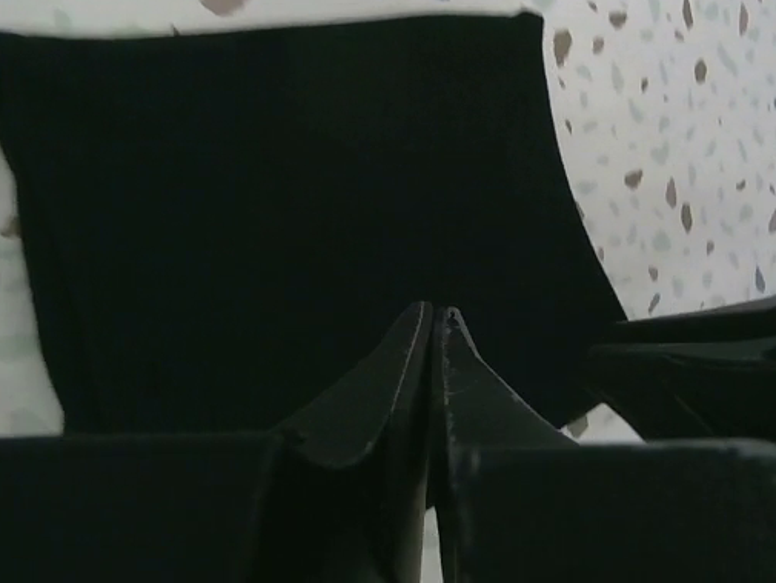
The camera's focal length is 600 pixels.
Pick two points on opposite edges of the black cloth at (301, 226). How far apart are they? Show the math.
Actual size ≈ 27.3 cm
Edge pixels: (24, 236), (580, 217)
Apparent size = √((580 − 24)² + (236 − 217)²) = 556 px
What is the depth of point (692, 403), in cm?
20.5
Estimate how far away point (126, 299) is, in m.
0.230
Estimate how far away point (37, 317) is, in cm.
21.6
